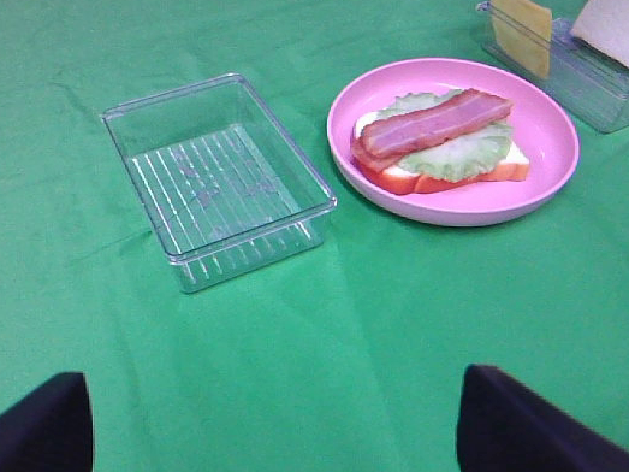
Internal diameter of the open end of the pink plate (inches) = 7.9
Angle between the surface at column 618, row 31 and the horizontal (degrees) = 80
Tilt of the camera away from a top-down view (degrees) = 42
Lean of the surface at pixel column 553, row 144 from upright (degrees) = 45
